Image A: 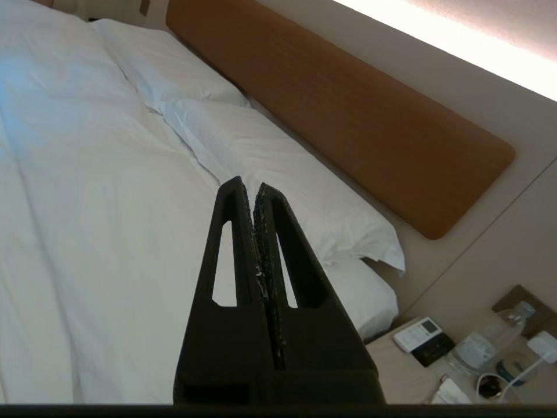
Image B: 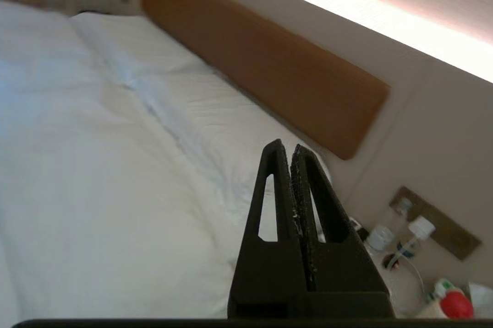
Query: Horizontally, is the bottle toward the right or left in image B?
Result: Right.
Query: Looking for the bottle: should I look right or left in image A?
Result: Right.
